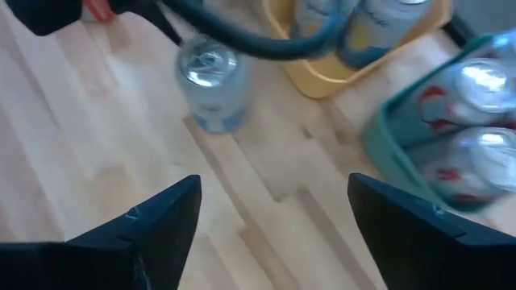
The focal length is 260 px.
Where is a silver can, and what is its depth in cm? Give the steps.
Pixel: (464, 99)
Edge pixels: (443, 72), (458, 128)
Size in pixels = sqrt((458 - 443)^2 + (128 - 72)^2) = 58 px
True size: about 5.6 cm
Depth = focal length * true size / size in pixels = 260 * 5.6 / 58 = 25.1 cm
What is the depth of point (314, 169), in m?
0.33
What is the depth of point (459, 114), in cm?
23.8
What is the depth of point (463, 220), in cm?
6.6
